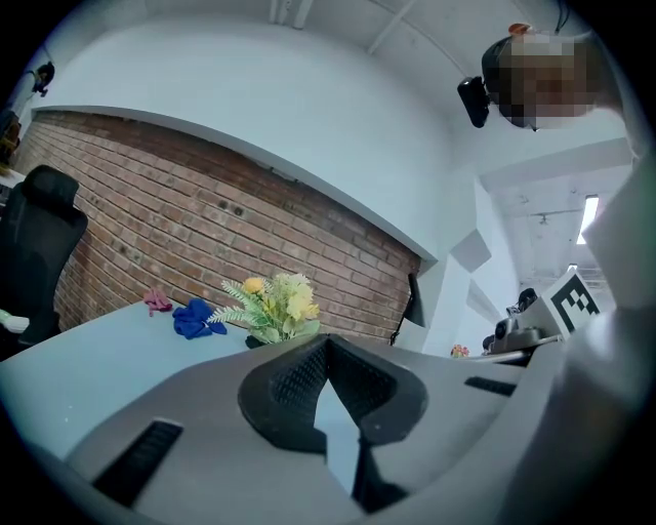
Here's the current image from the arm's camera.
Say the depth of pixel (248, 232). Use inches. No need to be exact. ~23 inches
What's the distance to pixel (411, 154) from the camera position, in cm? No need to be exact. ~77 centimeters
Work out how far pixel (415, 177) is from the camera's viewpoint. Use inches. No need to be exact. ~30 inches
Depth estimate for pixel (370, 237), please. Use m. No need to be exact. ~0.80 meters
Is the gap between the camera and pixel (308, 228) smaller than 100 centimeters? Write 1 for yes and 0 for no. 1
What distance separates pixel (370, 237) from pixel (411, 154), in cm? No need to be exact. ~61 centimeters
